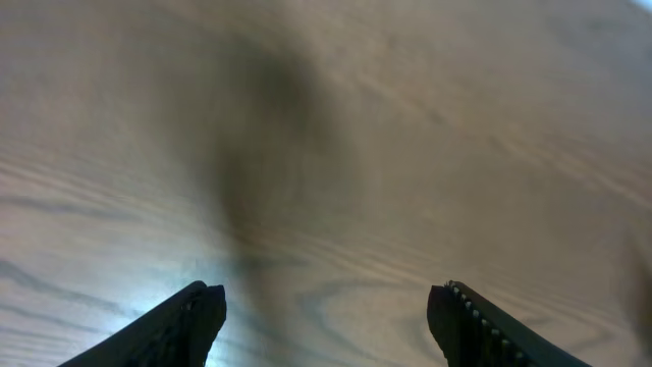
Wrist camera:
Seen from the camera, the surface at column 397, row 114 lies at a depth of 0.35 m.
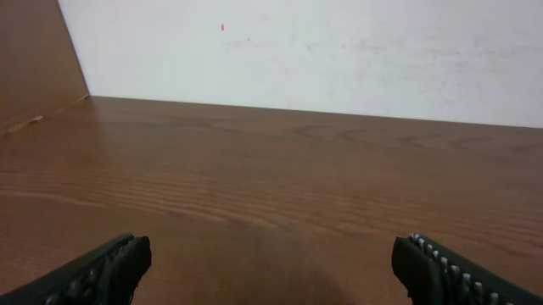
Seen from the camera, the surface at column 354, row 187 lies at a depth of 0.39 m.
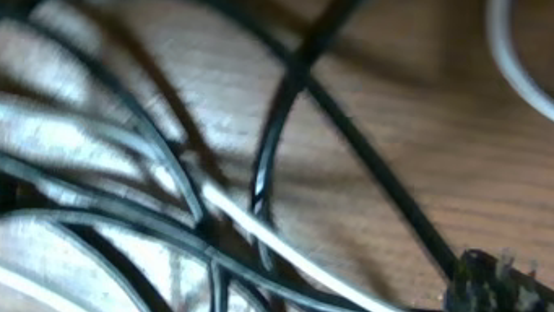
Seen from the camera, the surface at column 304, row 80 lies at a depth of 0.12 m.
